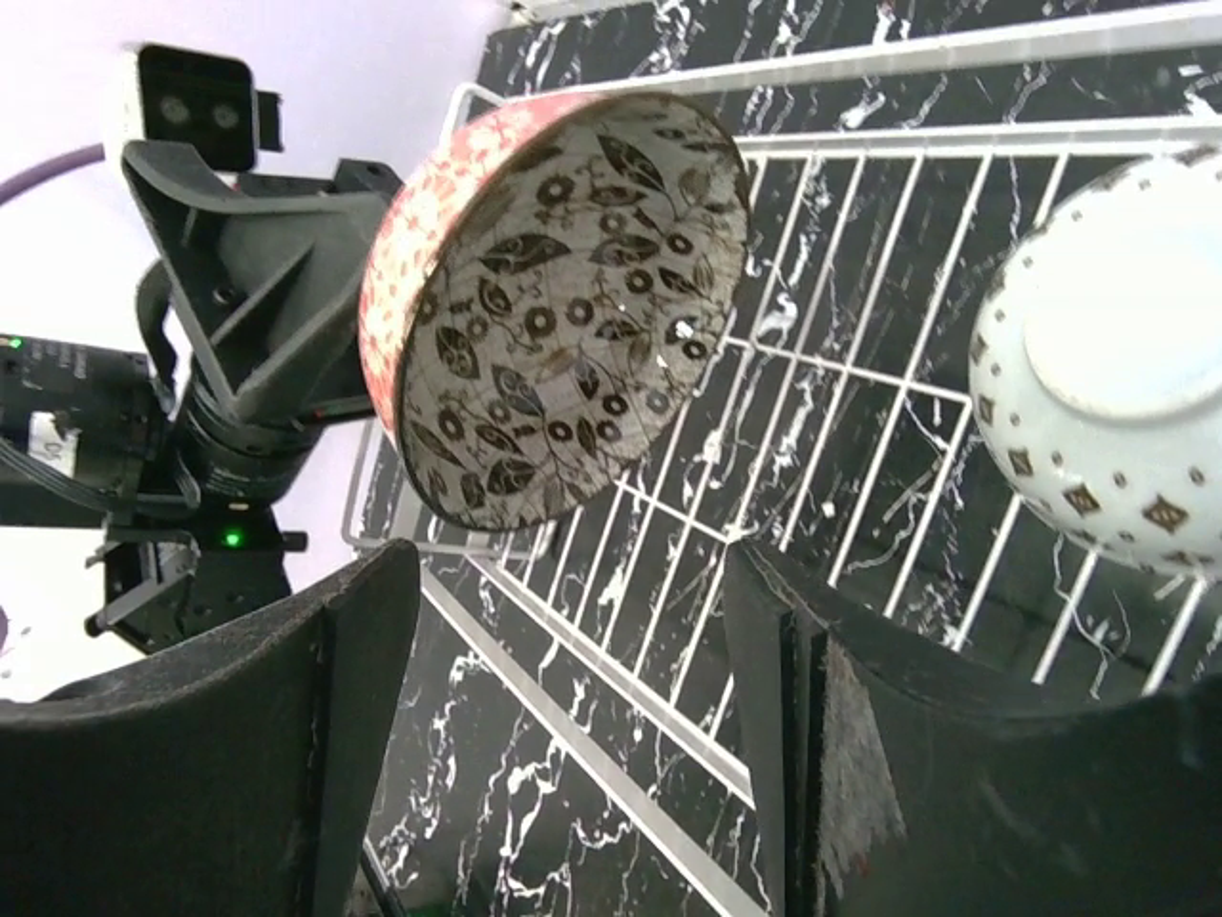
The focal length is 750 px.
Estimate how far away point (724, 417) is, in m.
0.400
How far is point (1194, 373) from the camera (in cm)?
15.9
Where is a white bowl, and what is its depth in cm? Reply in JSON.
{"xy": [1096, 339], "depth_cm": 17.4}
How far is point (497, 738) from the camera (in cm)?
52.8
